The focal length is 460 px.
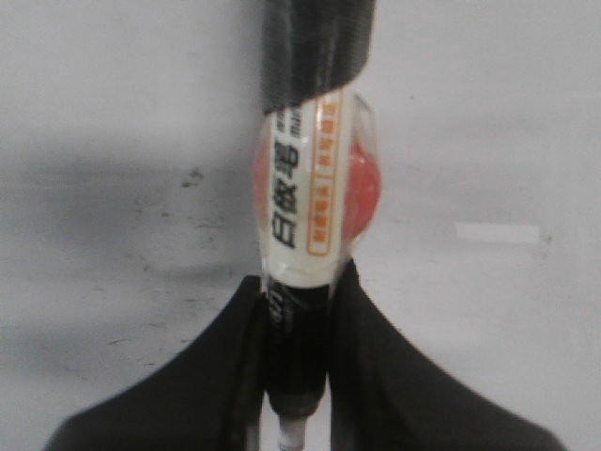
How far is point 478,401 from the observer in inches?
2.70

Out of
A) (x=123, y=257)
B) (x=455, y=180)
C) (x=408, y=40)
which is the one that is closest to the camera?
(x=408, y=40)

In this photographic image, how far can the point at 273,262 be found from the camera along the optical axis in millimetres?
100

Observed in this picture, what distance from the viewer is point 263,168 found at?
3.88 inches

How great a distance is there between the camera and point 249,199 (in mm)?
131

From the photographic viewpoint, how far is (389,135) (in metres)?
0.117

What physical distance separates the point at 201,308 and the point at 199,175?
5.5cm

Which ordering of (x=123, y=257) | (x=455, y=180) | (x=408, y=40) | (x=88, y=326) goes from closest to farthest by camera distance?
(x=408, y=40)
(x=455, y=180)
(x=123, y=257)
(x=88, y=326)

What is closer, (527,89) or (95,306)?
(527,89)

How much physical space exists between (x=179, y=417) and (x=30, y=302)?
0.128 m

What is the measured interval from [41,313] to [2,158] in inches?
2.56

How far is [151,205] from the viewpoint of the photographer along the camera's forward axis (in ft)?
0.437

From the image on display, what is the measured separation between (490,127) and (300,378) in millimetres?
76

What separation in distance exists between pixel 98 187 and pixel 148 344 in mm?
71

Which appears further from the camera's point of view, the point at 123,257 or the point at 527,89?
the point at 123,257

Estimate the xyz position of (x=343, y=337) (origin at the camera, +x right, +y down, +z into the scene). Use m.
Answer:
(0.009, 0.028, 0.095)

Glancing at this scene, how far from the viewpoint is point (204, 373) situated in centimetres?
7.4

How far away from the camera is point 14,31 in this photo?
10.5 cm

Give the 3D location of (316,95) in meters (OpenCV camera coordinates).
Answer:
(0.003, -0.021, 0.087)

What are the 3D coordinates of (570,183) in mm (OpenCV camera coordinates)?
(71, -6, 123)

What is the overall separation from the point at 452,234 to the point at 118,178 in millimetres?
96

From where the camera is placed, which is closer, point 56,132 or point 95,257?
point 56,132

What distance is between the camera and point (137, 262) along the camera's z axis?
5.80 inches
